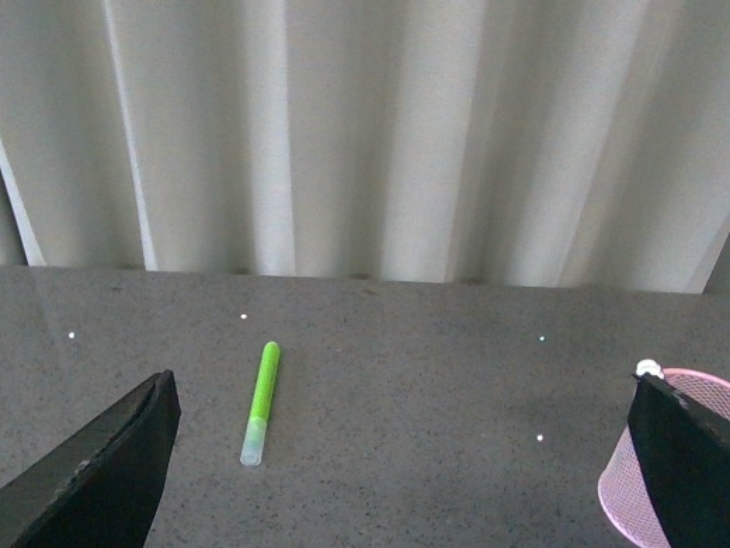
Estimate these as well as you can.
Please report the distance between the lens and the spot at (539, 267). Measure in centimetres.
Looks like 66.7 cm.
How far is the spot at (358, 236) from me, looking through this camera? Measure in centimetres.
Its depth is about 66.2 cm.
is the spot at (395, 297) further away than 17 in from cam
yes
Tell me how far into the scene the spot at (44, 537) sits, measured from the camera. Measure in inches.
It's about 2.4 in away.
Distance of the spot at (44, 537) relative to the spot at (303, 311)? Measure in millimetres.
Around 540 mm.
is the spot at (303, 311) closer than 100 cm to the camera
yes
